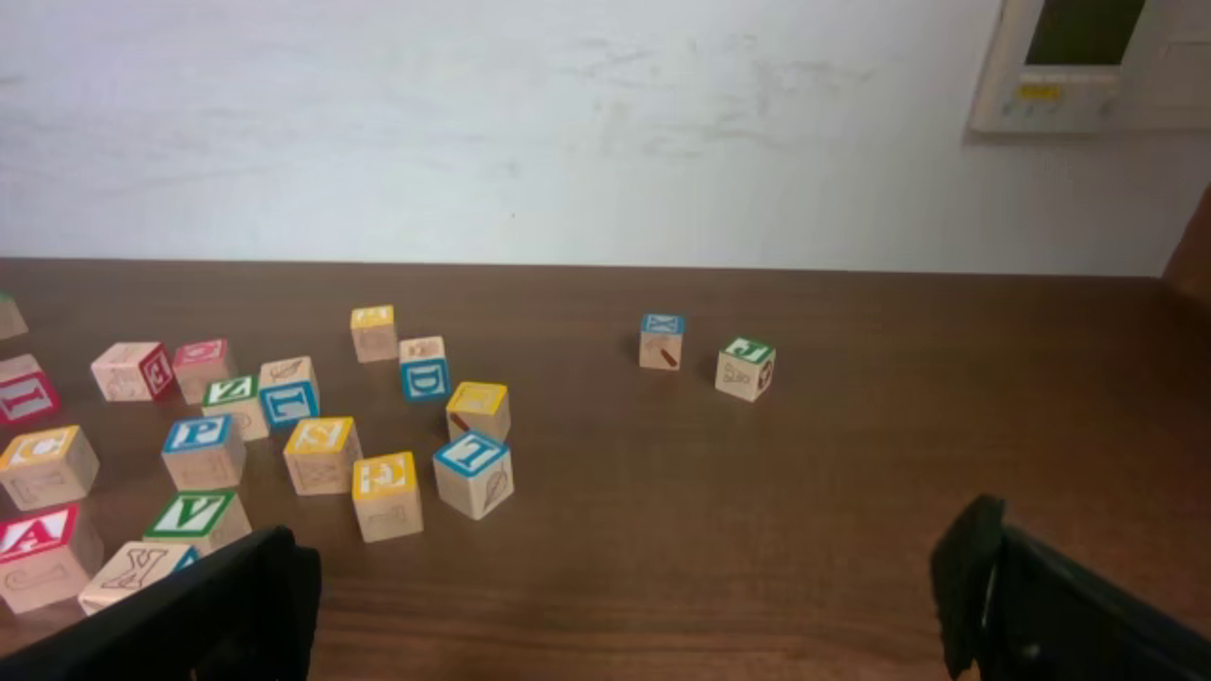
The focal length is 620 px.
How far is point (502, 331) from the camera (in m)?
0.512
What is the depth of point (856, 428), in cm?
40.3
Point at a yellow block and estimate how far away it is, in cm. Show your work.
Location: (385, 473)
Edge pixels: (354, 482), (414, 470)
Span in pixels = √((414 - 354)² + (482 - 470)²) = 61 px
Actual span ≈ 2.9 cm
Distance = focal length · actual span / span in pixels = 620 · 2.9 / 61 = 29.5 cm
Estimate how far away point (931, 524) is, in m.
0.330
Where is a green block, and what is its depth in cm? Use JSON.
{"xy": [195, 509], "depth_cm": 29.4}
